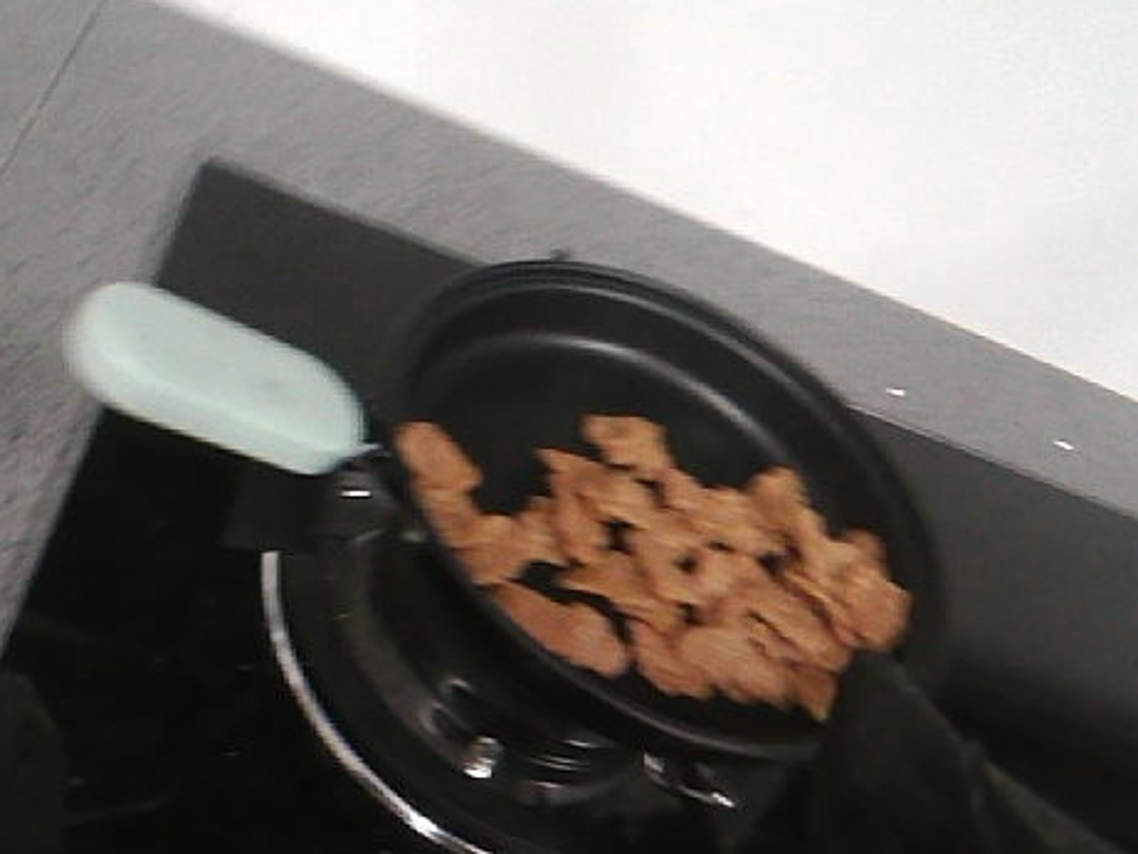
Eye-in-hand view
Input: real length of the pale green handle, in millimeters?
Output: 68
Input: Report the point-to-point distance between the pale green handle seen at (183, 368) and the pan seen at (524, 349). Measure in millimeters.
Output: 146
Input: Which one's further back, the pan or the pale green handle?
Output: pan
